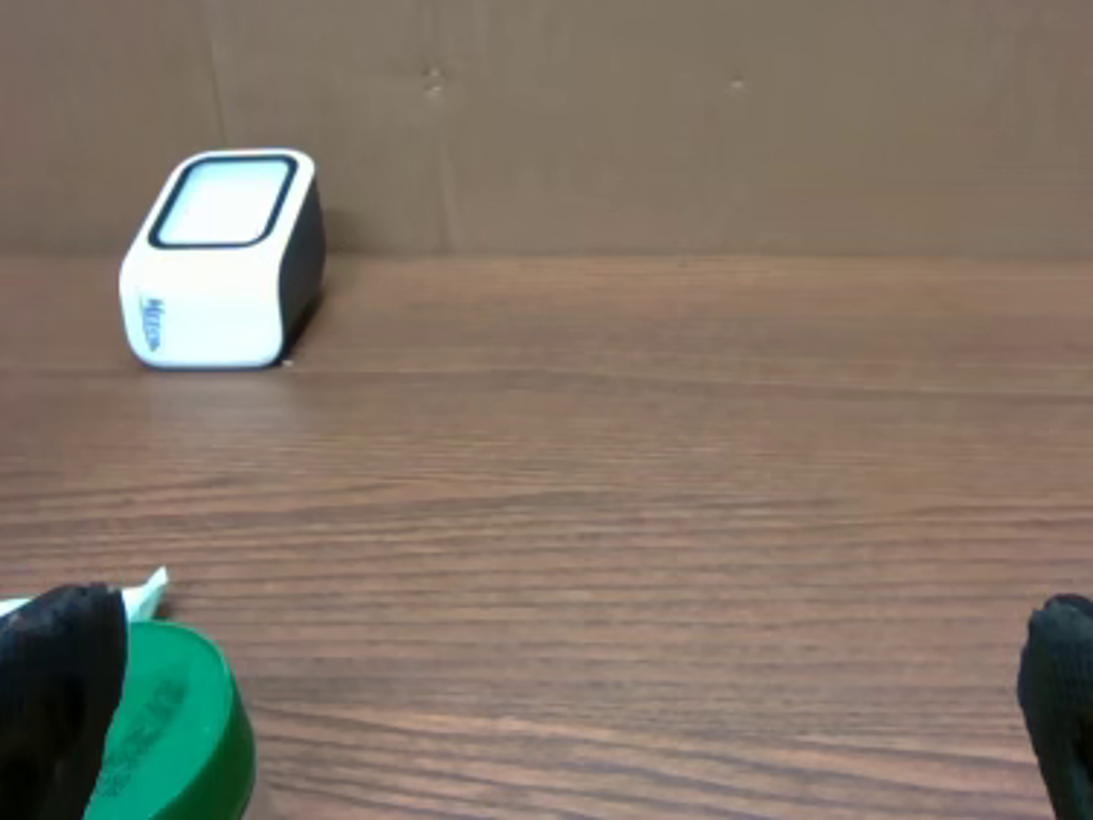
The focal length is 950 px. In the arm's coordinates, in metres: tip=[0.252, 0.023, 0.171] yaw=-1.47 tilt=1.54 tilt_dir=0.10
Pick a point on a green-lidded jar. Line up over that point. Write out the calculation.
Green-lidded jar: at (181, 737)
Where the gripper would land: below the picture
Gap right in the picture ≈ -0.092 m
Gap up in the picture ≈ 0.072 m
Picture right, in the arm's axes = (cos(yaw), sin(yaw)) = (cos(-1.47), sin(-1.47)) = (0.101, -0.995)
Picture up, in the arm's axes = (-sin(yaw), cos(yaw)) = (0.995, 0.101)
Move = gap right * picture right + gap up * picture up = -0.092 * (0.101, -0.995) + 0.072 * (0.995, 0.101) = (0.062, 0.099) m
Target = tip + move = (0.252, 0.023) + (0.062, 0.099) = (0.314, 0.122) m
Length of the move = sqrt(0.062^2 + 0.099^2) = 0.117 m
Lined up before moving (within 0.02 m)? 0.117 >= 0.02, so no
